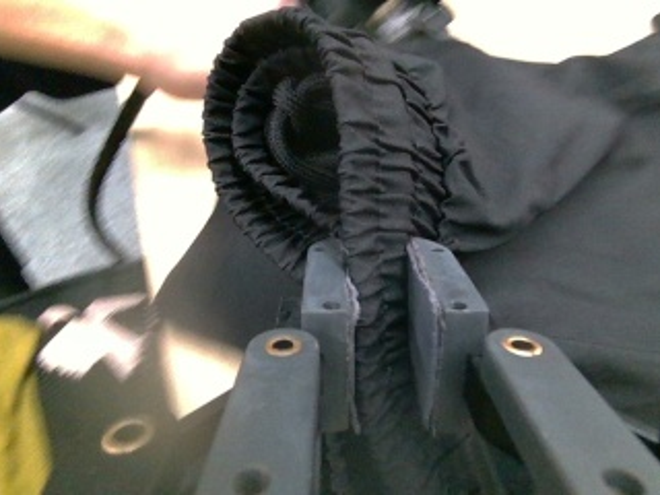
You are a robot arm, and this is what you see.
From where the picture was taken, pixel (79,196) is about 131.8 centimeters away.
From the viewpoint of this photo, pixel (77,126) is 152.4 centimeters away.
Between pixel (518,31) and pixel (31,341), the one lying at greater depth is pixel (518,31).
The depth of pixel (166,269) is 23.4 centimeters.
Pixel (151,229) and pixel (533,23) are 32.1 centimeters apart.
The camera sees pixel (151,229) at a depth of 25.2 centimeters.
The image puts pixel (533,23) at a depth of 34.6 centimeters.
